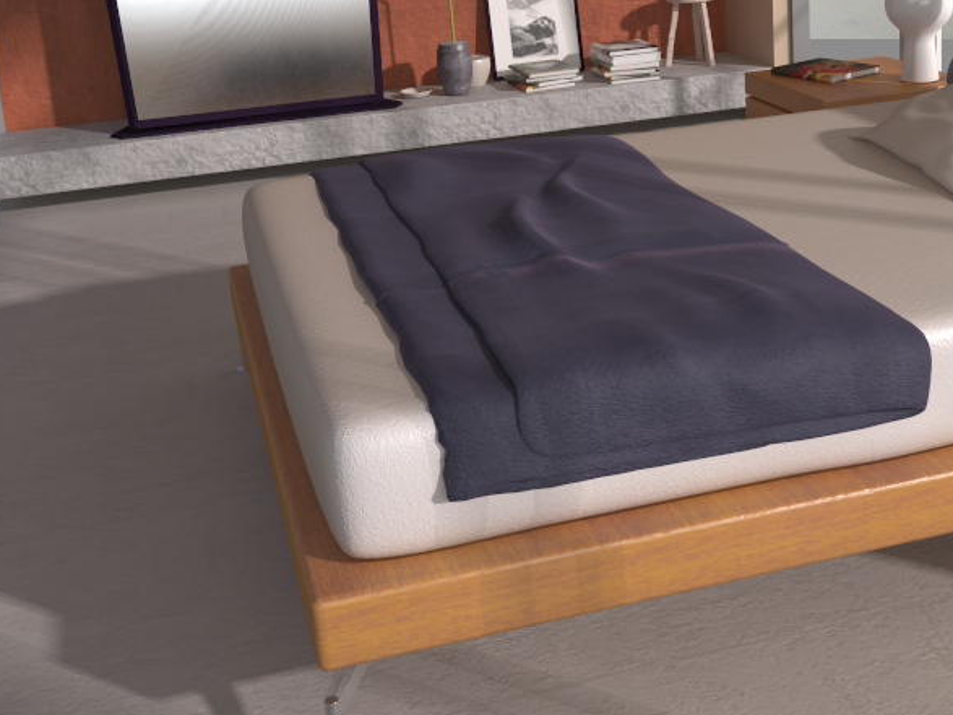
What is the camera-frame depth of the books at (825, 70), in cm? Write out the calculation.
Edges: (774, 67), (877, 74)
True span parallel to the image plane ~ 36.1 cm
Apparent span = sqrt((877 - 774)**2 + (74 - 67)**2) = 103 px
Focal length ~ 1440 px
Distance = focal length * true span / apparent span = 1440 * 36.1 / 103 = 504.7 cm
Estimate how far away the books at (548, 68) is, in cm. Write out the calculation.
Edges: (512, 72), (575, 64)
True span parallel to the image plane ~ 30.3 cm
Apparent span = sqrt((575 - 512)**2 + (72 - 64)**2) = 64 px
Distance = focal length * true span / apparent span = 1440 * 30.3 / 64 = 681.8 cm
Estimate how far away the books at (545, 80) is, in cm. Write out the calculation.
Edges: (512, 84), (582, 76)
True span parallel to the image plane ~ 33.0 cm
Apparent span = sqrt((582 - 512)**2 + (84 - 76)**2) = 70 px
Distance = focal length * true span / apparent span = 1440 * 33.0 / 70 = 678.9 cm
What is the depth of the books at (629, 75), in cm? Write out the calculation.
Edges: (592, 73), (660, 74)
True span parallel to the image plane ~ 32.3 cm
Apparent span = sqrt((660 - 592)**2 + (74 - 73)**2) = 68 px
Distance = focal length * true span / apparent span = 1440 * 32.3 / 68 = 684.0 cm
